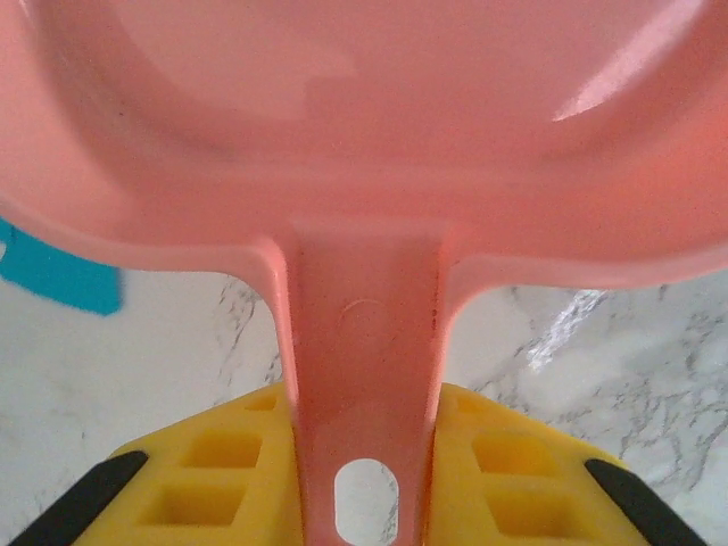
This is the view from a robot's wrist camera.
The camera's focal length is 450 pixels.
Operator: in the picture how much farther away the spot at pixel [688, 465] is than the dustpan at [364, 115]
I need it in cm. Number only.
Robot: 5.4
Operator: Give me the range from the camera to the spot at pixel [511, 371]. I need it in cm. Number only.
Robot: 13.6
Operator: Please tell me the depth of the spot at pixel [611, 261] as seen from the camera. I need it in cm. Number only.
Robot: 6.0
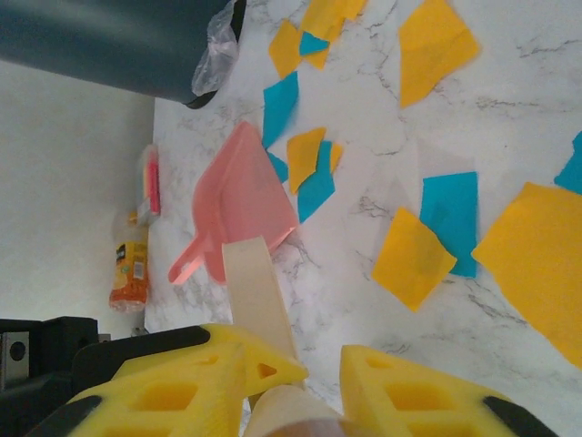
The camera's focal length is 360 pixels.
Operator: in the picture how much farther away the pink dustpan at [241, 196] is than the spot at pixel [316, 85]
I need it in cm. Number only.
Robot: 9.5
Operator: Give me the range from the camera to the spot at pixel [326, 156]. I need it in cm. Number only.
Robot: 28.7
Operator: Please tell me the depth of the spot at pixel [577, 124] as seen from the camera. I need it in cm. Number only.
Robot: 15.5
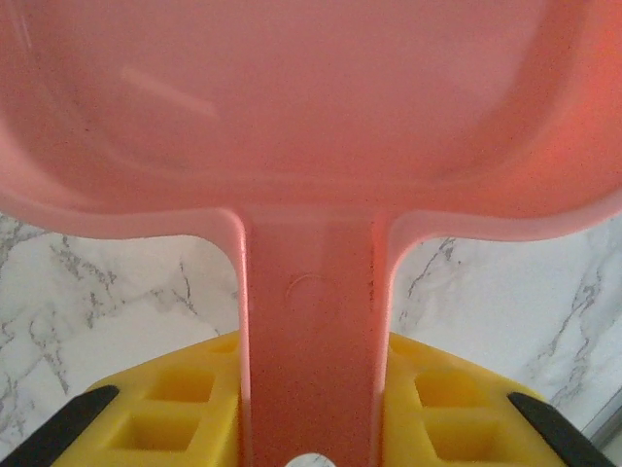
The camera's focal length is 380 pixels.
Operator: Give me the range from the camera to the table at [116, 292]. I need it in cm. Number only.
Robot: 11.1
Operator: Please tell me the depth of the spot at pixel [156, 263] as seen from the camera. I need it in cm. Number only.
Robot: 10.9
